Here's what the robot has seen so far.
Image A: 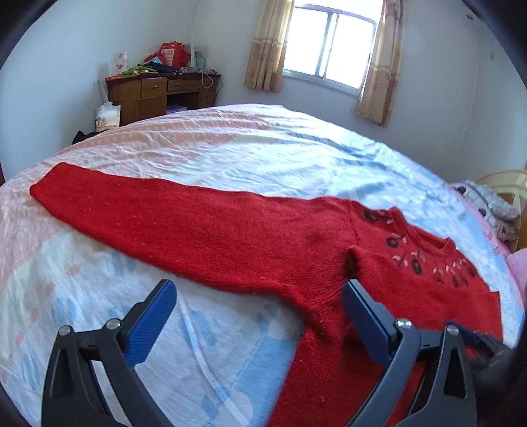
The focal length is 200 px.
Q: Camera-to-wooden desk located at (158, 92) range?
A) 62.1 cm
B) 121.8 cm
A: B)
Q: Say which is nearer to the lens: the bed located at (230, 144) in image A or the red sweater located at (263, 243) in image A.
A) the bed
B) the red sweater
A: B)
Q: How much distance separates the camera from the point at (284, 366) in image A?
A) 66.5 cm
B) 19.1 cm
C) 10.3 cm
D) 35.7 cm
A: C)
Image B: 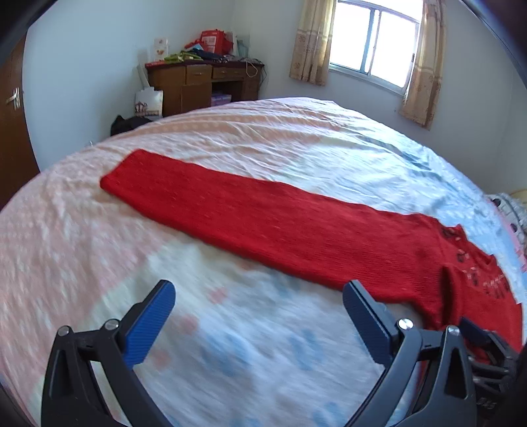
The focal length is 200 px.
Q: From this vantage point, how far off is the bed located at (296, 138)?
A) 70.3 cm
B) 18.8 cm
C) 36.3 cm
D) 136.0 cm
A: C)
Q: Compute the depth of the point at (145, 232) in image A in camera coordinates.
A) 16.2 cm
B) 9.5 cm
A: A)
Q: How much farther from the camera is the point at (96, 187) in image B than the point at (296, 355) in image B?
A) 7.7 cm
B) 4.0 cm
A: A)
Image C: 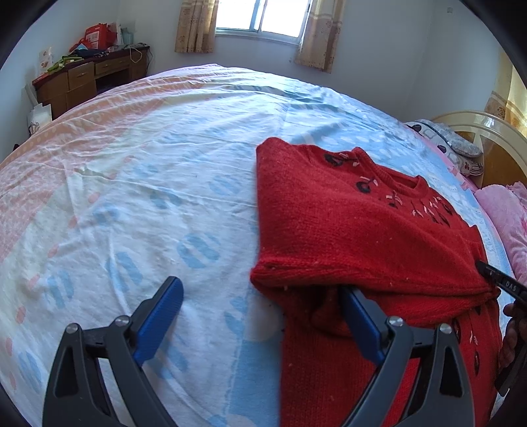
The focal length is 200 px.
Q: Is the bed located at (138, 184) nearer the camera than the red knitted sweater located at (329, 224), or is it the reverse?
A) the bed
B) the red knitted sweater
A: B)
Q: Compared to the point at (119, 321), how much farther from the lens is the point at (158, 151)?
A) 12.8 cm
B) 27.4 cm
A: A)
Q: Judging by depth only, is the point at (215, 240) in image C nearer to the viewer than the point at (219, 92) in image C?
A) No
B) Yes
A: B)
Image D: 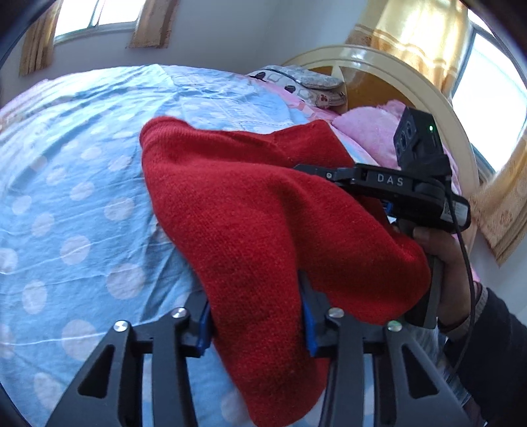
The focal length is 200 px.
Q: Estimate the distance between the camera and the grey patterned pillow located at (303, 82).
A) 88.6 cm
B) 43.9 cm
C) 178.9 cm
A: A)
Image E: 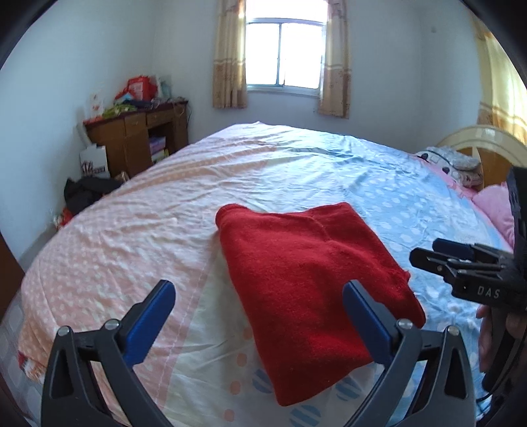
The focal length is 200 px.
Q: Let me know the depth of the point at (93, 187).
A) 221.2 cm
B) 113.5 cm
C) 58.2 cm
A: B)
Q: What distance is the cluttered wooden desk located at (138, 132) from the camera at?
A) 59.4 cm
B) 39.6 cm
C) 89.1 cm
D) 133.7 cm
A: D)
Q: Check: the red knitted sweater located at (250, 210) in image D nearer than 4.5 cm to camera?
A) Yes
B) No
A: B)
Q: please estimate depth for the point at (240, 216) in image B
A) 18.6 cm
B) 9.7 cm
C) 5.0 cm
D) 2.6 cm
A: A)
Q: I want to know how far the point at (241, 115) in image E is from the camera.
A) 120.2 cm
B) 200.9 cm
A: B)
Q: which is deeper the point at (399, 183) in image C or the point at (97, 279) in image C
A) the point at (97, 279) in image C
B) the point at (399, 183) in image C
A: B)
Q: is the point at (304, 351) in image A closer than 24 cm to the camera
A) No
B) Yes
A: B)
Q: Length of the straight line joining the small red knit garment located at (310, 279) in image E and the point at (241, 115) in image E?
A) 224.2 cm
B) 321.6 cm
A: A)
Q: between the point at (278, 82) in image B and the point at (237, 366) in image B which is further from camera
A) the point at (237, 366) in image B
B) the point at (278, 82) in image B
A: B)
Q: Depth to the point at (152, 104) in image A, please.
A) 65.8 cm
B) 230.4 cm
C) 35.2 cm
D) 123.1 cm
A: D)
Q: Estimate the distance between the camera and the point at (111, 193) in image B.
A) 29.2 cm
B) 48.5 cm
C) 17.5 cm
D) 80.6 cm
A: C)
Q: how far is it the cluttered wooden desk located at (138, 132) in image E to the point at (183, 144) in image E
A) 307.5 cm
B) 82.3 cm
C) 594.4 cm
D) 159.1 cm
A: B)
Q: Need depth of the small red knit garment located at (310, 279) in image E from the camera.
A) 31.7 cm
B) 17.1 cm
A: B)
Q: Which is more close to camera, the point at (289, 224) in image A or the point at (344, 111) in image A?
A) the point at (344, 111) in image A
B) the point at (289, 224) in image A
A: B)
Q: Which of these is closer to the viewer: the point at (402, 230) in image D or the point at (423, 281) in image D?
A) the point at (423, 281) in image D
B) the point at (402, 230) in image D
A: A)
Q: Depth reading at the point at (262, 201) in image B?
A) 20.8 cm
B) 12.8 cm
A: A)
